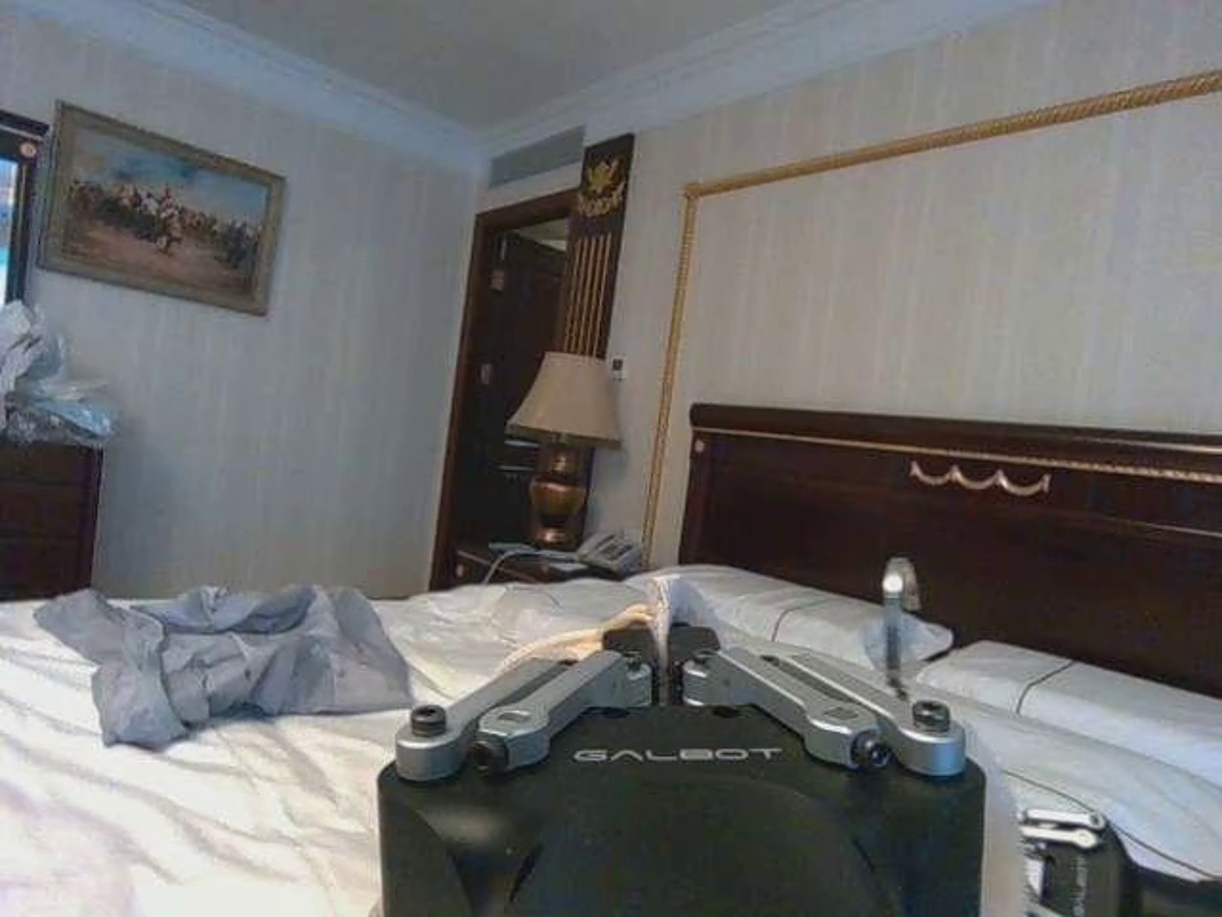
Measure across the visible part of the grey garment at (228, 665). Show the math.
Actual size ~ 41.6 cm
Opposite edges: (97, 669), (401, 660)
Size in the image = sqrt((401 - 97)**2 + (669 - 660)**2) = 304 px
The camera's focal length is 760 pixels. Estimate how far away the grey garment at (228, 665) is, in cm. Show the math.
Depth = focal length * actual size / size in the image = 760 * 41.6 / 304 = 104.0 cm
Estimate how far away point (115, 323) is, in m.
2.911
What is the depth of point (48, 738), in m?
0.838
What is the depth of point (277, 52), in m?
3.139
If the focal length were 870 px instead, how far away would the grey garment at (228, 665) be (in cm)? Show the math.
Depth = focal length * actual size / size in the image = 870 * 41.6 / 304 = 119.1 cm
